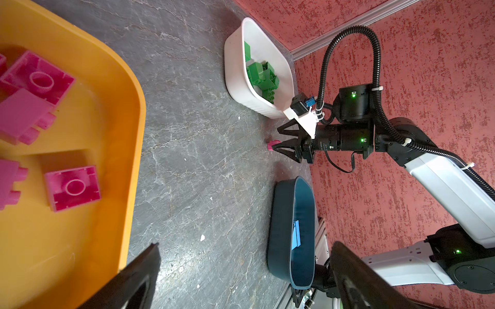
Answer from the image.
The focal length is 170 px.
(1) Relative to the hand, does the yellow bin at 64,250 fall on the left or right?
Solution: left
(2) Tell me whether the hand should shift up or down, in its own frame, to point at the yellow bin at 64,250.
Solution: down
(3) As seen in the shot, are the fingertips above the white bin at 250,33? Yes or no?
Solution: No
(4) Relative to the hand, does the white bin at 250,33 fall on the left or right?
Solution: right
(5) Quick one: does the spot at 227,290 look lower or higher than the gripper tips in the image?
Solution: Lower
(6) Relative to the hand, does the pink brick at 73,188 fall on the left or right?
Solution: left
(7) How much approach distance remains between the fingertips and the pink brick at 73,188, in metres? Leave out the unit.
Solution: 0.067
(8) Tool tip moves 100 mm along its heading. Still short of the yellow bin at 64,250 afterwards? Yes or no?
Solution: No
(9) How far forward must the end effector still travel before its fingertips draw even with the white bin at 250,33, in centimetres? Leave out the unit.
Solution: 40.1
